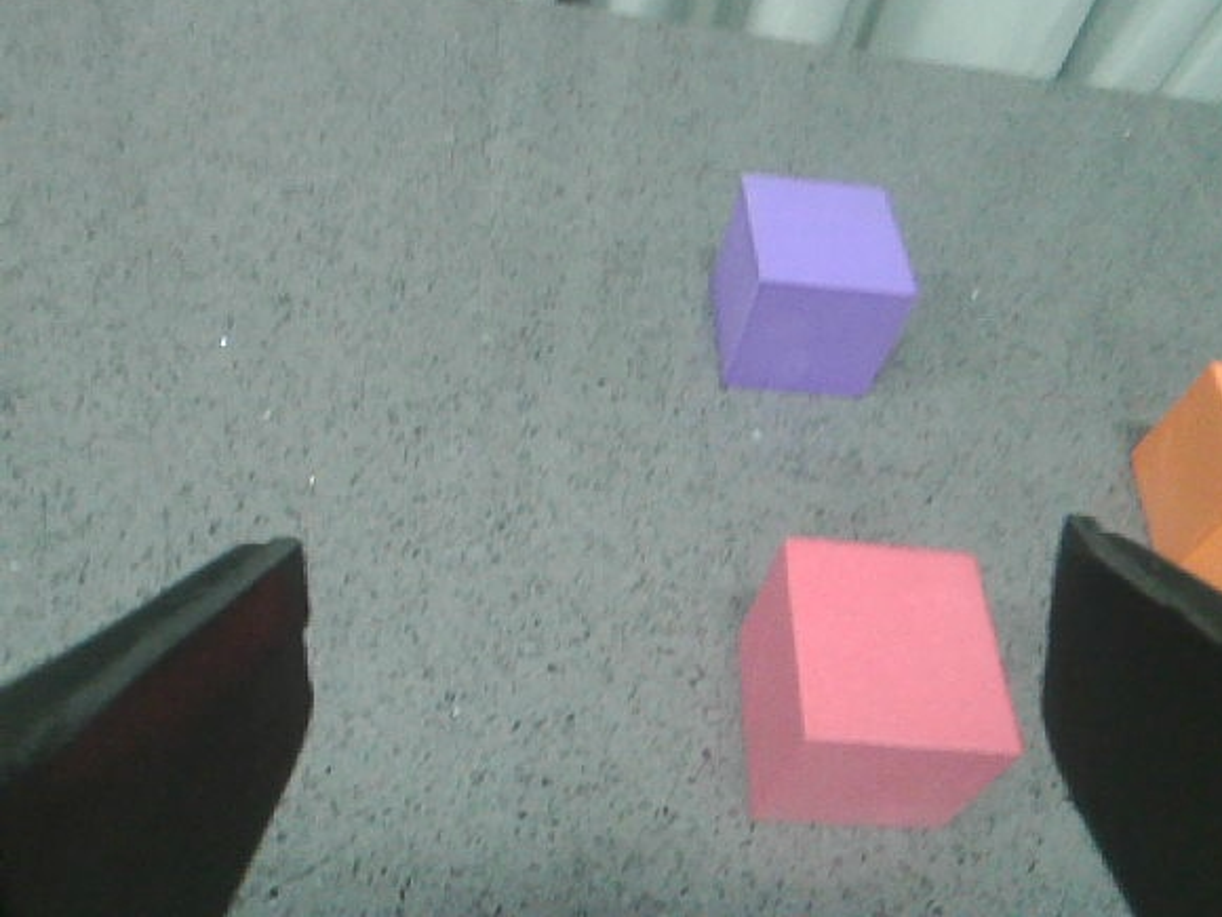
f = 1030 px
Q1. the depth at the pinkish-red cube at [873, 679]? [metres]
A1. It's about 0.27 m away.

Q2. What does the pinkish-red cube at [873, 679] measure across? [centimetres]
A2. Just about 8 cm.

